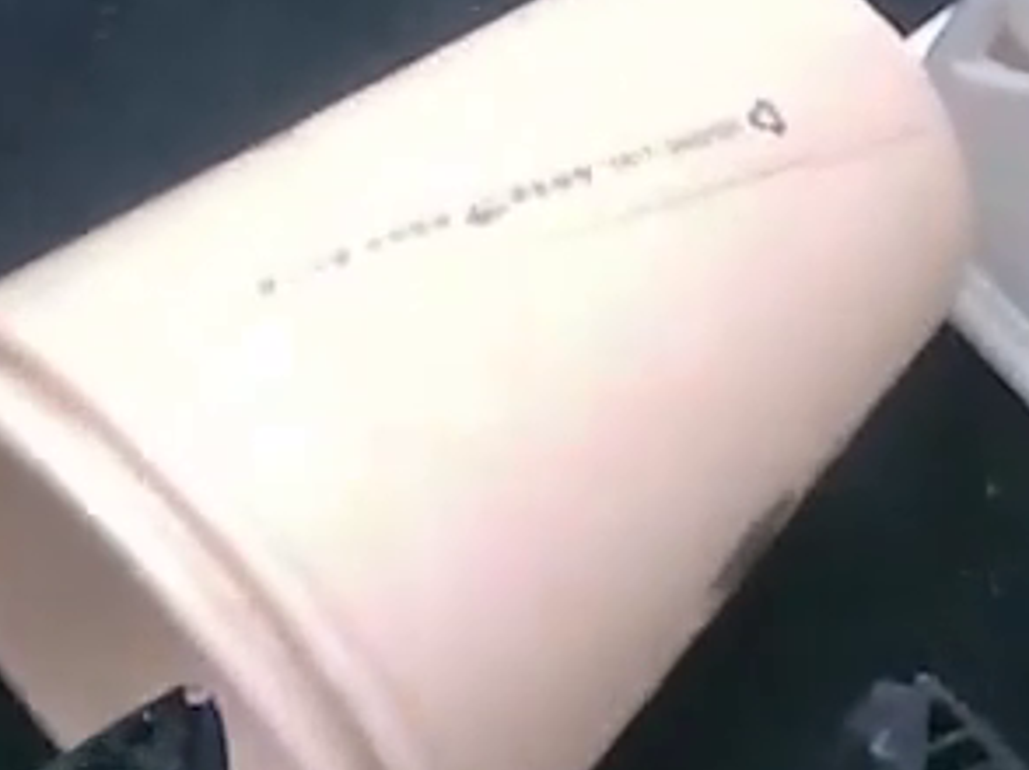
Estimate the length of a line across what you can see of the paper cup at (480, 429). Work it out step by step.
Real span ≈ 11.0 cm
Endpoints: (53, 735), (939, 102)
Apparent span = √((939 - 53)² + (735 - 102)²) = 1089 px
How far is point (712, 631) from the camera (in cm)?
17.8
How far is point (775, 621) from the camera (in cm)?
17.8
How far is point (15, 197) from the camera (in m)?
0.186
